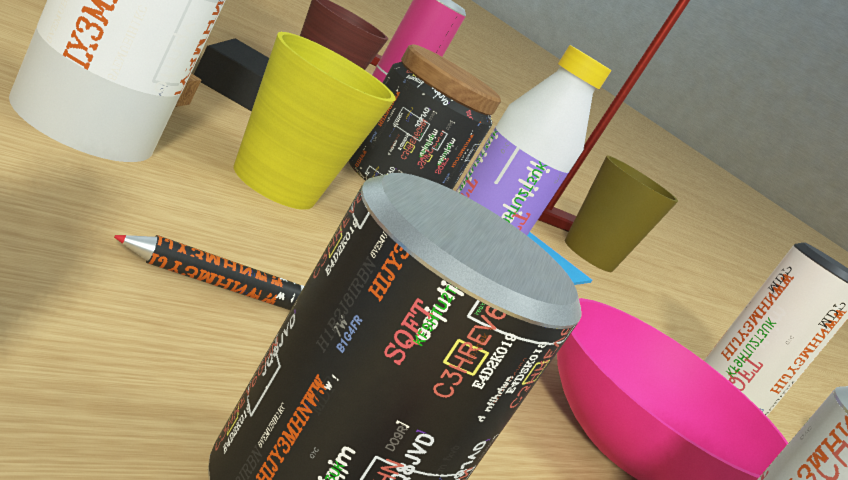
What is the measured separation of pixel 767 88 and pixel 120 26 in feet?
11.875

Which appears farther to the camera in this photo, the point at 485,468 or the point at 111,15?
the point at 111,15

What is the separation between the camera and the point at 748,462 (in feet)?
1.491

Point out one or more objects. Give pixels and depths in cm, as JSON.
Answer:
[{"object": "marker", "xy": [213, 269], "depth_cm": 35.8}, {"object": "can", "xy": [784, 326], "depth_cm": 52.2}]

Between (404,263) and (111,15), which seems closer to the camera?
(404,263)

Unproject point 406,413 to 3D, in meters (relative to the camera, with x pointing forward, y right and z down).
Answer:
(0.218, -0.005, 0.046)

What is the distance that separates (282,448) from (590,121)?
1988mm

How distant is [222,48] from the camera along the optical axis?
2.046 ft

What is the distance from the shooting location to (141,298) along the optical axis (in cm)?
32.7

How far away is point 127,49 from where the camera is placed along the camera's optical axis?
0.395 m

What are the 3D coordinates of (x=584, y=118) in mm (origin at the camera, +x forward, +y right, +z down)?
(503, 98, -74)

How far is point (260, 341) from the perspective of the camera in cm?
34.7

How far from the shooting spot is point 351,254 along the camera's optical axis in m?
0.222

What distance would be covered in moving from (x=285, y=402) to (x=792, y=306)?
0.395m

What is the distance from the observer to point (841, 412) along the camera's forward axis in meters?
0.261

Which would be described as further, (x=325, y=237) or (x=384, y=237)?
(x=325, y=237)

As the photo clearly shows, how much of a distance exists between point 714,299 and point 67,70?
0.764 metres

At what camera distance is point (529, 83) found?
214.3 cm
